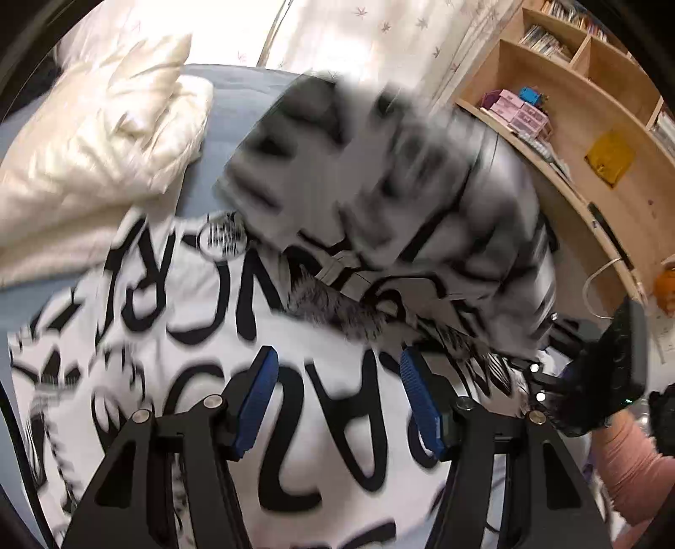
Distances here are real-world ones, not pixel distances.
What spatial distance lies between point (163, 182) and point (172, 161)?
18 mm

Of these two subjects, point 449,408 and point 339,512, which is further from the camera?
point 339,512

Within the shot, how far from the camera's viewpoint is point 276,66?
0.761m

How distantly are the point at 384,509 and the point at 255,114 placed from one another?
0.664 meters

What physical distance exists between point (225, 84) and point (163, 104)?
60.0 cm

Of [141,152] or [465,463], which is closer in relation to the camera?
[465,463]

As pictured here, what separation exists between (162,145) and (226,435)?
0.200 metres

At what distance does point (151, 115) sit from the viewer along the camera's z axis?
0.147 m

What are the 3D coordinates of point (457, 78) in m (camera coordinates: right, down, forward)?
(0.593, -1.022, 0.865)

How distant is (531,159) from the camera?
2.333ft

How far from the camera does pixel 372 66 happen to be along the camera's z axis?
842mm

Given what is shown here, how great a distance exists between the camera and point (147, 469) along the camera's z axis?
0.145 ft

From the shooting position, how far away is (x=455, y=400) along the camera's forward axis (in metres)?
0.075

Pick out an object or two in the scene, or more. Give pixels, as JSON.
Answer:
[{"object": "cream quilt", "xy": [97, 139]}, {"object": "wooden shelf", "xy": [591, 127]}]

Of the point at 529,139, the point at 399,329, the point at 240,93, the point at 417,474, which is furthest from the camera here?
the point at 529,139

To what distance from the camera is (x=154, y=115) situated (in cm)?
14.8

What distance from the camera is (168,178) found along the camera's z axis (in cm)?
14.4

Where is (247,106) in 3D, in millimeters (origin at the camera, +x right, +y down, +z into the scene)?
(-207, -426, 481)
